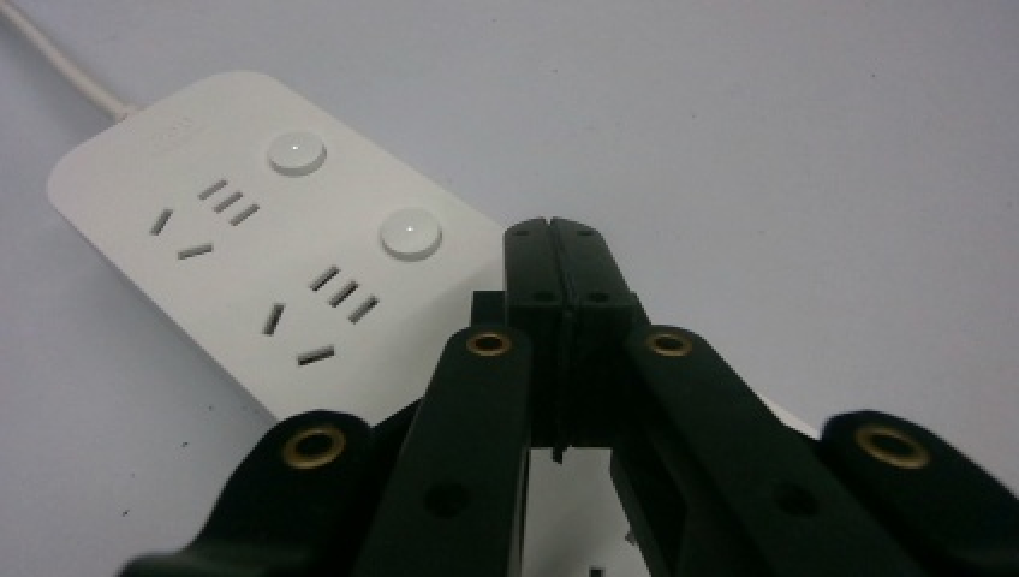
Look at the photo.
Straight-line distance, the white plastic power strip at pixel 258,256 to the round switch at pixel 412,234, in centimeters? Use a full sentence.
From the white plastic power strip at pixel 258,256 to the round switch at pixel 412,234 it is 3.6 centimeters.

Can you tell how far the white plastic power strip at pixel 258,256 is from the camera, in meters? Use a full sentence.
Relative to the camera, the white plastic power strip at pixel 258,256 sits at a depth of 0.122 meters.

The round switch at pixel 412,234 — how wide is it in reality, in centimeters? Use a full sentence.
The width across the round switch at pixel 412,234 works out to 1.4 centimeters.

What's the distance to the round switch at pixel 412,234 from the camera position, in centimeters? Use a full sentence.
From the lens, the round switch at pixel 412,234 is about 12.5 centimeters away.

